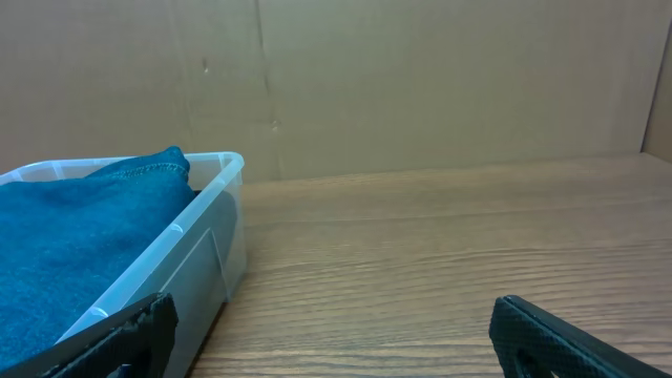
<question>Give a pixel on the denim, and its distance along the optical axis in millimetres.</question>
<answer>(x=72, y=231), 249 mm</answer>
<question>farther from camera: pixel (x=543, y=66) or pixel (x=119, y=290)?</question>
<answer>Pixel (x=543, y=66)</answer>
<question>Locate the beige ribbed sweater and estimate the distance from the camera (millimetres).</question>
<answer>No beige ribbed sweater in this image</answer>
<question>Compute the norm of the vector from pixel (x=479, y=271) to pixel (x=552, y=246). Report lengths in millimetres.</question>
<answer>107 mm</answer>
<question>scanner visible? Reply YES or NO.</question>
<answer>NO</answer>
